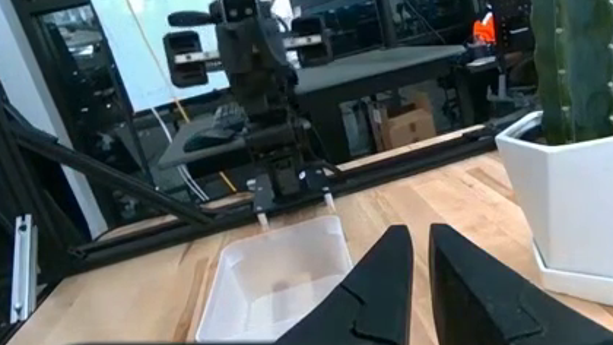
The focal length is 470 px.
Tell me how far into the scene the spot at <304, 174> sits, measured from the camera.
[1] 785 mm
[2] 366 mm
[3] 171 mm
[1]
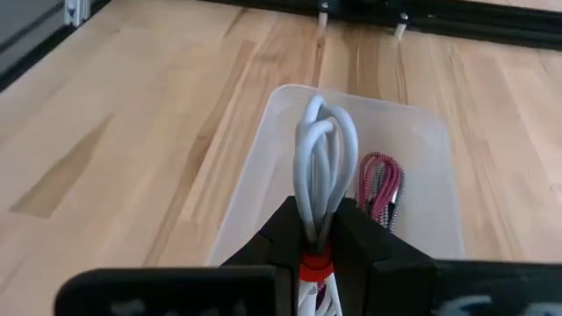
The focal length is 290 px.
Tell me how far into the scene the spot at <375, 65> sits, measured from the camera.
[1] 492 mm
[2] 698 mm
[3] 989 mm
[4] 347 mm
[4]
